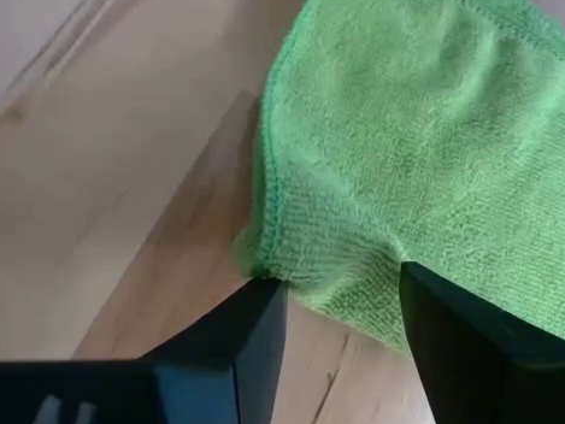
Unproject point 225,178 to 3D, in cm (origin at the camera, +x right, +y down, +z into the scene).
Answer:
(-1.7, -1.0, 12.1)

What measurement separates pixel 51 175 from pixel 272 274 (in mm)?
66

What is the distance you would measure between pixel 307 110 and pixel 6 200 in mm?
88

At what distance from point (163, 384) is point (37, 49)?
0.360 ft

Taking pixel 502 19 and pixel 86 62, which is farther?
pixel 502 19

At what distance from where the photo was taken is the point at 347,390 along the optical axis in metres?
0.128

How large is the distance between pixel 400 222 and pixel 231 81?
7.1 centimetres

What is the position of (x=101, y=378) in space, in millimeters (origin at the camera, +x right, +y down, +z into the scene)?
(-16, 15, 36)

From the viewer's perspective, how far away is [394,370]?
0.132 metres

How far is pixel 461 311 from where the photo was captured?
0.073 metres

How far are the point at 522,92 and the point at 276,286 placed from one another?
126 mm

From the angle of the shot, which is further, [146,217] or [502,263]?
[502,263]

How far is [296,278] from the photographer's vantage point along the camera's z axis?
113 mm

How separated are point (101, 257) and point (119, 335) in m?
0.022

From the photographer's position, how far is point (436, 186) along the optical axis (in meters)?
0.133

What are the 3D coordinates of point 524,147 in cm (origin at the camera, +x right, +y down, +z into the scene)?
(9.3, -2.5, 14.4)

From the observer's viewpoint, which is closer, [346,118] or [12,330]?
[12,330]

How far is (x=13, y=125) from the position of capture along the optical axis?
0.108 m

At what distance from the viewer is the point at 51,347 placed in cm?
10.8

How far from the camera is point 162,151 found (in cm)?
11.6

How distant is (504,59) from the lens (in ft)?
0.472
